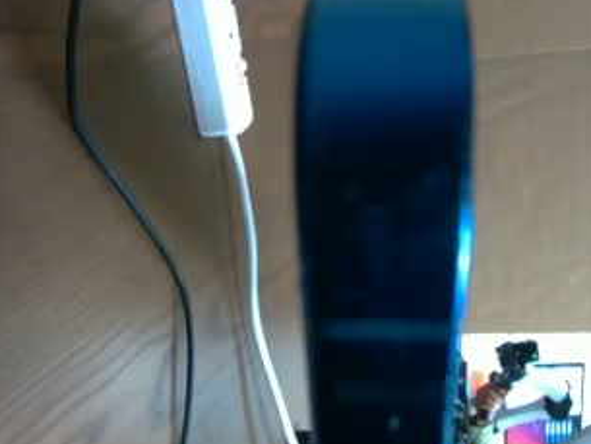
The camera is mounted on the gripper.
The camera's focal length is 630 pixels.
<question>200 millimetres — is point (219, 359) closer than that to the camera?</question>
<answer>No.</answer>
<question>is the camera less than 1000 millimetres away from point (586, 109)</question>
<answer>Yes.</answer>
<question>What's the camera-distance offset of point (498, 167) beyond point (274, 413)? I need it in mm. No need to be exact. Say it as you would aloud.</question>
<answer>Two hundred sixty-three millimetres.</answer>
<question>Estimate the distance between the camera and point (31, 235). I need it in mm. No need to be exact. Say it as you would aloud.</question>
<answer>Three hundred seventeen millimetres.</answer>
<question>Does the camera see point (210, 301) from a shorter distance than point (33, 66)?</question>
<answer>No.</answer>
<question>What's the distance between point (498, 167) and point (31, 235)? I need it in mm. No need to be exact. Say it as you would aloud.</question>
<answer>Six hundred seventy-four millimetres.</answer>
